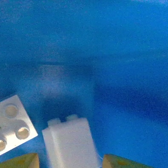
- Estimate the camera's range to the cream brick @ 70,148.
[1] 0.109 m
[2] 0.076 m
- 1
